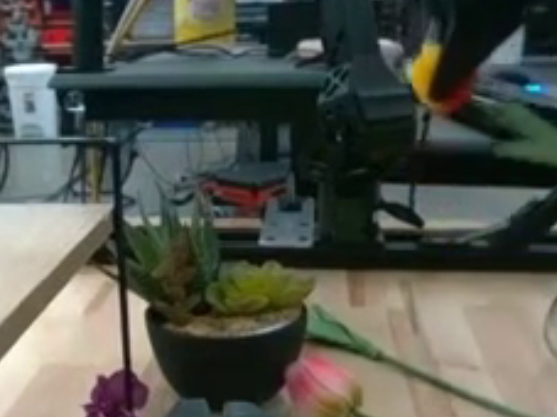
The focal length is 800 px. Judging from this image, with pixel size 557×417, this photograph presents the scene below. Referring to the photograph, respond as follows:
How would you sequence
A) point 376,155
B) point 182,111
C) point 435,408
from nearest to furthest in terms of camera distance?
1. point 435,408
2. point 376,155
3. point 182,111

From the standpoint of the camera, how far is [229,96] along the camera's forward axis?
109.3cm

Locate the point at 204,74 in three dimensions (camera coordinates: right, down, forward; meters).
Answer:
(-0.105, -0.180, 1.107)

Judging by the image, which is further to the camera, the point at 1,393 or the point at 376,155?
the point at 376,155

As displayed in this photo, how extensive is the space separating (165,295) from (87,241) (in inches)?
6.28

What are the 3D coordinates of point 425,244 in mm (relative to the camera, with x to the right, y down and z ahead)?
(135, 36, 788)

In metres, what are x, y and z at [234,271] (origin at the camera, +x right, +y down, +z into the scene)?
(-0.031, 0.042, 0.536)

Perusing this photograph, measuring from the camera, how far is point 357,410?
0.469 metres

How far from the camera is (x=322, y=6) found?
73.1 centimetres

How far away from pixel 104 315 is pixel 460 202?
45.4 cm

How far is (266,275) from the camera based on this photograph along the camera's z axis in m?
0.520

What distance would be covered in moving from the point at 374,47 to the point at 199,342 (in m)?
0.339

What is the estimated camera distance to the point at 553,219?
78.2 cm

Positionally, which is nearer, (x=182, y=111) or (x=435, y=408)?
(x=435, y=408)

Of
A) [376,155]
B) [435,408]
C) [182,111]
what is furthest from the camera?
[182,111]

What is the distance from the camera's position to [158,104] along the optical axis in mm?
1122

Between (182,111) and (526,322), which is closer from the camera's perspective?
(526,322)

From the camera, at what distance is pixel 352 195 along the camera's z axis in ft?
2.500

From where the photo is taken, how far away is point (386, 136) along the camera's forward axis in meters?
0.712

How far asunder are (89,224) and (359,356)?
10.66 inches

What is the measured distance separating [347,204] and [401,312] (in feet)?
0.457

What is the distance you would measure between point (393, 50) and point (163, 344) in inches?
13.95

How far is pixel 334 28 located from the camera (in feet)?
2.367
